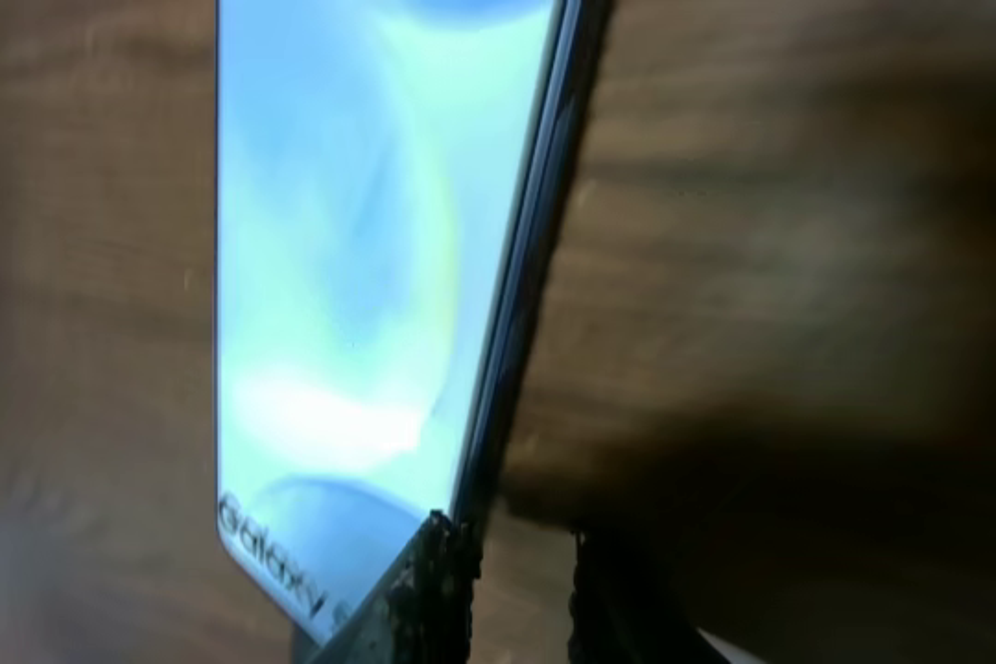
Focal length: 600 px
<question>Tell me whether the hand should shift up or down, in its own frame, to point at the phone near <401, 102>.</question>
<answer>Up</answer>
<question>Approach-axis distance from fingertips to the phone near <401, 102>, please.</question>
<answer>Approximately 2.3 centimetres</answer>
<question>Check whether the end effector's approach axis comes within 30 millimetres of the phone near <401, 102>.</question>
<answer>No</answer>
